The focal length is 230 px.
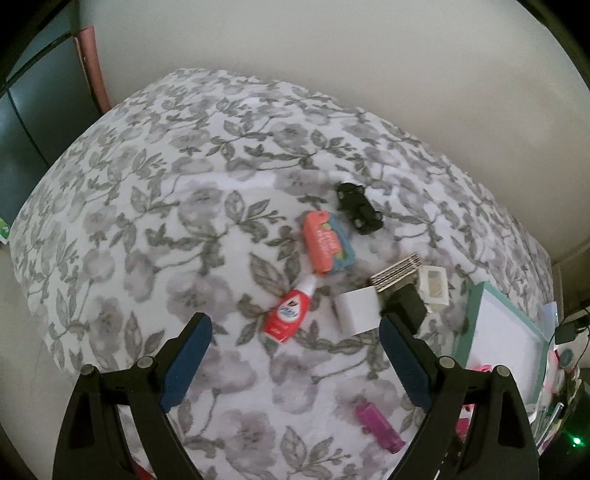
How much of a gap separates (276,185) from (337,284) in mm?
145

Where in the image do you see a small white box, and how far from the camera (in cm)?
(433, 288), 22.2 cm

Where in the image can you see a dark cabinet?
(33, 111)

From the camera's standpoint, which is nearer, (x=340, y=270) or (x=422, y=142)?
(x=340, y=270)

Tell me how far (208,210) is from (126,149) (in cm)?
24.7

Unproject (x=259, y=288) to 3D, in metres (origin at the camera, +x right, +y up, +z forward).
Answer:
(-0.036, -0.035, 0.230)

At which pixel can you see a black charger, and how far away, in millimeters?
(406, 308), 189 millimeters

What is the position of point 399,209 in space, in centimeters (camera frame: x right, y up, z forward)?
(15.0, 6.4, 29.4)

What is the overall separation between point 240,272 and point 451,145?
0.51 metres

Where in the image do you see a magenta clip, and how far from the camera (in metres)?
[378,427], 0.172 metres

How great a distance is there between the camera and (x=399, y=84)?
0.34 m

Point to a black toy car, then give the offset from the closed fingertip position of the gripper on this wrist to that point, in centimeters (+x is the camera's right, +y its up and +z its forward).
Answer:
[360, 207], offset (7.8, 9.0, 12.7)

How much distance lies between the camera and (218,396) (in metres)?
0.18

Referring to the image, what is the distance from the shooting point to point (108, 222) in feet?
0.78

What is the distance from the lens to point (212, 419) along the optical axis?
16.7 centimetres

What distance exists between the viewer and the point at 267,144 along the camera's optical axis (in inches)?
12.59

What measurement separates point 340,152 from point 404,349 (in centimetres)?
32.1

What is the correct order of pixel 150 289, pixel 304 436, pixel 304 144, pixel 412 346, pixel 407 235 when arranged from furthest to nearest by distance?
pixel 304 144 → pixel 407 235 → pixel 150 289 → pixel 304 436 → pixel 412 346

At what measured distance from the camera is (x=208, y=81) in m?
0.41

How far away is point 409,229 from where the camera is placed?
28.4 cm

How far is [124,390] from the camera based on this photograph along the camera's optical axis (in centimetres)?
5.1

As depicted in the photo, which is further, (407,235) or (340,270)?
(407,235)
